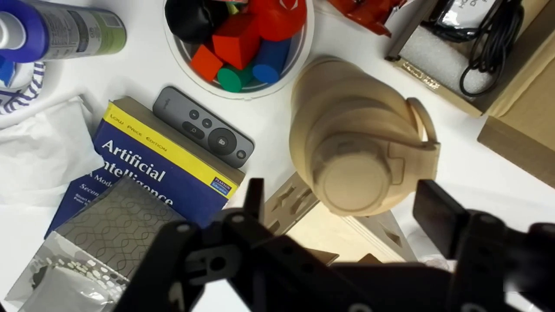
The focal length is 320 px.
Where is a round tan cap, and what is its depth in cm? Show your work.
Location: (351, 174)
Opposite edges: (350, 134), (350, 215)
Apparent size = 215 - 134 = 81 px
True size ~ 4.3 cm
Distance = focal length * true size / apparent size = 320 * 4.3 / 81 = 17.0 cm
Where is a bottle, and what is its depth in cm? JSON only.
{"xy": [363, 158], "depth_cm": 15.9}
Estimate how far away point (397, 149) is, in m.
0.169
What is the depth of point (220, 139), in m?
0.427
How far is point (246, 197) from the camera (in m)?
0.137
